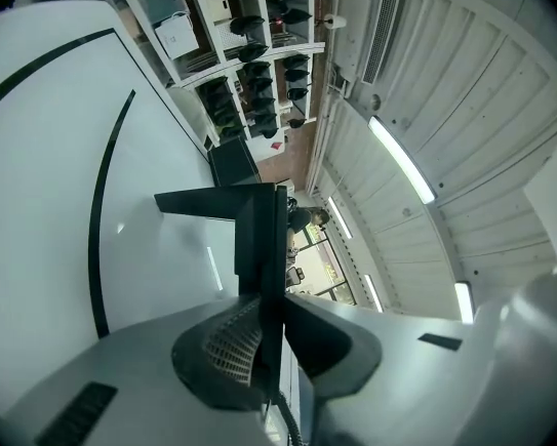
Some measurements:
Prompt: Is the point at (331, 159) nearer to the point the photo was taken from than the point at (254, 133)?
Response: No

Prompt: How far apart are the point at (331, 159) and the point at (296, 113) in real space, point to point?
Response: 2.14 meters

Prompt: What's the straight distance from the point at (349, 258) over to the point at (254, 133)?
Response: 4.53 meters

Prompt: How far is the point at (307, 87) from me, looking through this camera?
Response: 1.44 meters

